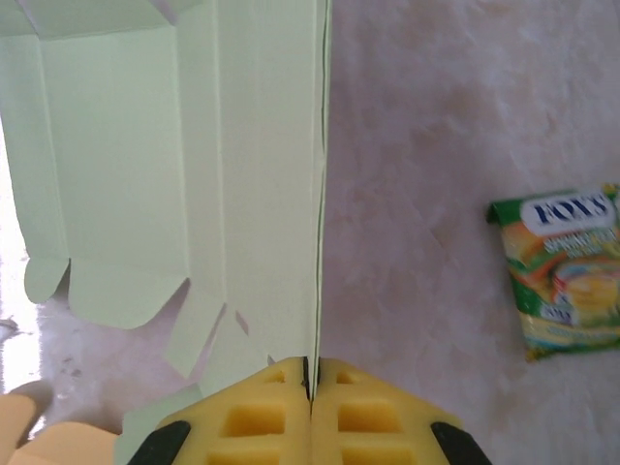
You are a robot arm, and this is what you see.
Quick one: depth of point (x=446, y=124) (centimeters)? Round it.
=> In camera coordinates, point (x=446, y=124) has a depth of 36 centimeters.
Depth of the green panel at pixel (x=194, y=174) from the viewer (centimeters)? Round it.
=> Looking through the camera, the green panel at pixel (x=194, y=174) is about 22 centimeters away.
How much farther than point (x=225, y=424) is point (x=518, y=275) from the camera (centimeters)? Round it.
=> The distance from the camera to point (x=518, y=275) exceeds that to point (x=225, y=424) by 27 centimeters.
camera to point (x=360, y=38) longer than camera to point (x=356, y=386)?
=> Yes
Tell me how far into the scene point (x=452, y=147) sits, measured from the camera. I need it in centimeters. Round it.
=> Measured from the camera, point (x=452, y=147) is 35 centimeters away.
